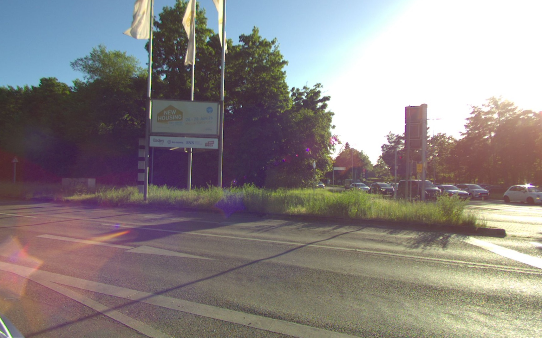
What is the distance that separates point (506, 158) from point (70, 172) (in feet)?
274

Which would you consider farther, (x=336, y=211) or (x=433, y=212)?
(x=336, y=211)

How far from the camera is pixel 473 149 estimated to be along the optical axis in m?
76.1

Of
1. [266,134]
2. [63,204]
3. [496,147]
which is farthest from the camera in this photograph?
[496,147]

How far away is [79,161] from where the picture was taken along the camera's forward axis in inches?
1577

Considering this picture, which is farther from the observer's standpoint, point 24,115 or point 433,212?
point 24,115

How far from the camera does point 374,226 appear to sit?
30.6ft

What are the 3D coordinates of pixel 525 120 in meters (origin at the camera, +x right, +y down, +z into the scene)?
(48.95, -9.15, 63.91)

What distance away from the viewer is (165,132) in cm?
1370

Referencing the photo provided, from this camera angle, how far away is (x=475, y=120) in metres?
72.5

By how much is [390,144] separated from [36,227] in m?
75.2

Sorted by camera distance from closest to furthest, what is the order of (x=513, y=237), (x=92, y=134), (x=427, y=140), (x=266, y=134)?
(x=513, y=237) < (x=427, y=140) < (x=266, y=134) < (x=92, y=134)

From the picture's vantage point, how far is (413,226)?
900cm

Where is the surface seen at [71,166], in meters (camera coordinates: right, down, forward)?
(-24.85, -0.29, 37.97)

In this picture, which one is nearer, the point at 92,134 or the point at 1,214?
the point at 1,214

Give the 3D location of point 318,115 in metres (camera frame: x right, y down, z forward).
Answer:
(5.97, -6.55, 40.14)

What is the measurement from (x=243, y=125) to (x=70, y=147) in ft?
77.7

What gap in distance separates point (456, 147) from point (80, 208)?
88.9 meters

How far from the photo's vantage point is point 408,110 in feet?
85.9

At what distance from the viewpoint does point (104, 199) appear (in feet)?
46.0

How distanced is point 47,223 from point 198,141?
21.5 ft

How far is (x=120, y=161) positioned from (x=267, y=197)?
2936 cm

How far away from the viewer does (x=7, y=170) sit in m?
41.6
